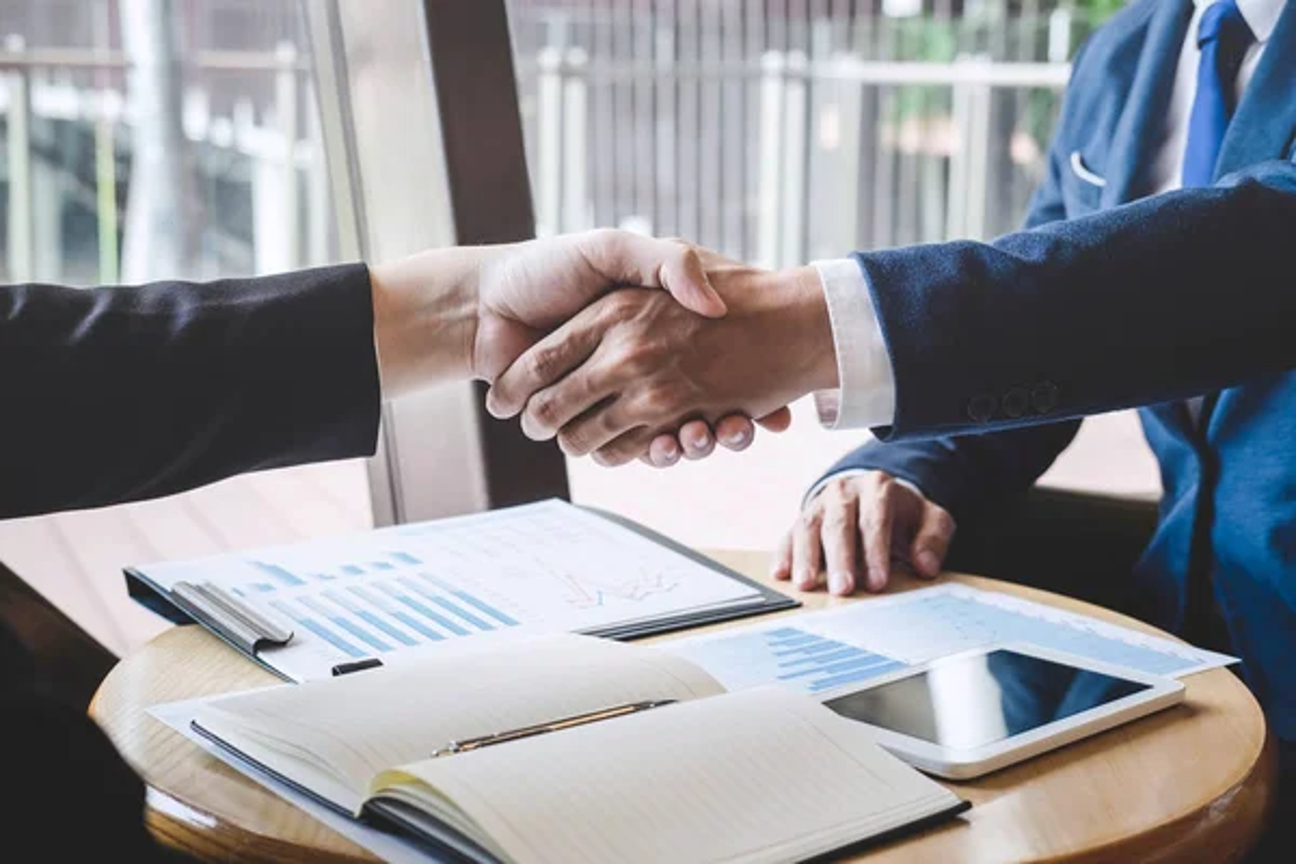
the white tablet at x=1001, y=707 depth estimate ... 119.1 cm
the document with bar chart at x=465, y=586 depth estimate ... 139.3 cm
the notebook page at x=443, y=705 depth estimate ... 112.2 cm
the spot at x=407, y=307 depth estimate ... 150.6 cm
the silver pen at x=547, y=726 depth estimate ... 110.1 cm
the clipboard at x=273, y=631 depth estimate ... 129.8 cm
